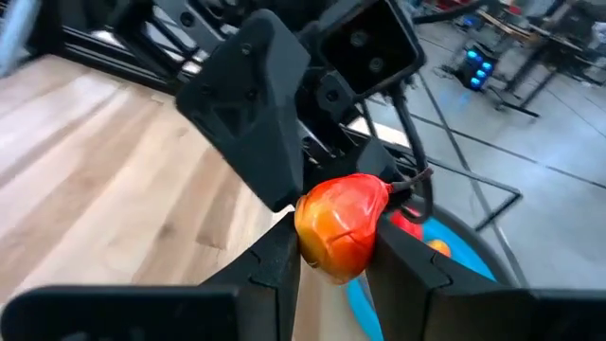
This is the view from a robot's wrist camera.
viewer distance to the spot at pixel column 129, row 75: 56 centimeters
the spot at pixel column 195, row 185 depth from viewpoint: 44 centimeters
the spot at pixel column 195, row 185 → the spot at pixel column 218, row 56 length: 35 centimeters
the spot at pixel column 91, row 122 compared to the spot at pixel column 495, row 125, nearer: the spot at pixel column 91, row 122
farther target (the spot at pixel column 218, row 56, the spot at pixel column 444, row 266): the spot at pixel column 218, row 56
